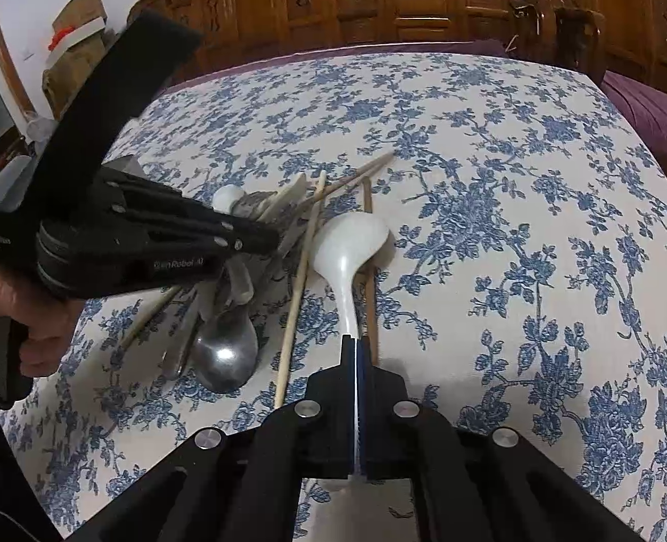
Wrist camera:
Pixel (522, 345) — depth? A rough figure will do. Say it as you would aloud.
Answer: Fifteen centimetres.
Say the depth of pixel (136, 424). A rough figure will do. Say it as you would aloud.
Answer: Sixteen centimetres.
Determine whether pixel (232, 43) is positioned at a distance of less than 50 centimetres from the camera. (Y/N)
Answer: N.
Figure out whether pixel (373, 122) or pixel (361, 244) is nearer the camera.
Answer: Pixel (361, 244).
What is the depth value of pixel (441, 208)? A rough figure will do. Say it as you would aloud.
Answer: Twenty-two centimetres.
